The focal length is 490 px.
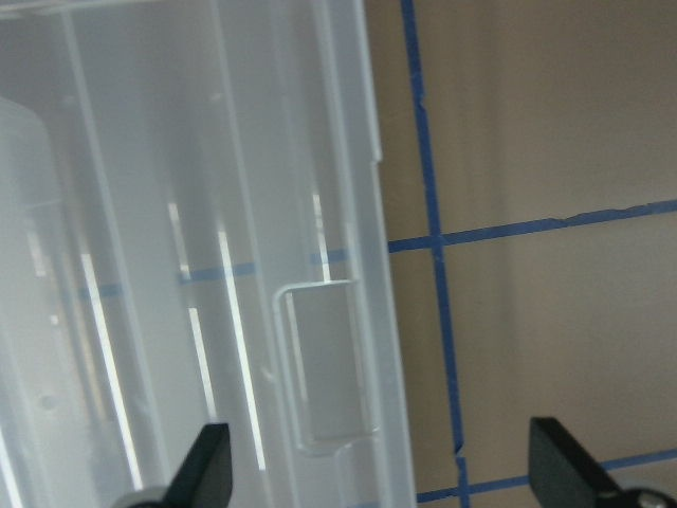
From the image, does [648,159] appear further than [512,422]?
No

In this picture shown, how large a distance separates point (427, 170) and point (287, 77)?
5.32 inches

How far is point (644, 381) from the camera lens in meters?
0.450

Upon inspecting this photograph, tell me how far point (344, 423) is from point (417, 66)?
0.310 m

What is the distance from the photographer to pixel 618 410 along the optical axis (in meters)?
0.453

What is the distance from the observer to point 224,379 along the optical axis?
42.6 cm

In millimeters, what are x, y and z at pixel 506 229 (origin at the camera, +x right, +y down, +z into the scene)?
(141, -21, 418)

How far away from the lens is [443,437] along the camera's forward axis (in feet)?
1.468

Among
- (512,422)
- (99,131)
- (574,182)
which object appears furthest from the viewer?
(512,422)

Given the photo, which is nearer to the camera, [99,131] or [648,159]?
[99,131]

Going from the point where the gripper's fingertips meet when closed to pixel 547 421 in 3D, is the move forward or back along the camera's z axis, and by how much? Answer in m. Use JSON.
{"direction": "back", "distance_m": 0.021}

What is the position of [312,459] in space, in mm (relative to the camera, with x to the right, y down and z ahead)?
(-25, 186, 444)

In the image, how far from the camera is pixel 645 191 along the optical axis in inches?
16.53

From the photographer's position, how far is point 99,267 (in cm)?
40.3

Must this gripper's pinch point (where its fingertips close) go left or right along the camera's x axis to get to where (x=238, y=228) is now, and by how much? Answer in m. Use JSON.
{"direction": "left", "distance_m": 0.096}

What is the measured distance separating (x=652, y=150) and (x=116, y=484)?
545 mm

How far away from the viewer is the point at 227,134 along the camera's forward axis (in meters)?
0.392

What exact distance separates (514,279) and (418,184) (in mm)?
119

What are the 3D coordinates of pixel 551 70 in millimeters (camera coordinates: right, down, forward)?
(171, -149, 398)

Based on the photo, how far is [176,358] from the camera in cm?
42.0

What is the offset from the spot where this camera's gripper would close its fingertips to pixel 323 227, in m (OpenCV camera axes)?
(-0.026, -0.080, 0.249)

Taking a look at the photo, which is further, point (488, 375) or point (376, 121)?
point (488, 375)

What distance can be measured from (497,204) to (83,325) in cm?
36.1

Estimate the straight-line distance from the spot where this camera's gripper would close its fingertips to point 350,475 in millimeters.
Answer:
323

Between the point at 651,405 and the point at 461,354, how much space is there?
0.190 m

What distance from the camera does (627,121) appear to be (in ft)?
1.340

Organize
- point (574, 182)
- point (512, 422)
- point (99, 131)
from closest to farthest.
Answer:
point (99, 131) < point (574, 182) < point (512, 422)
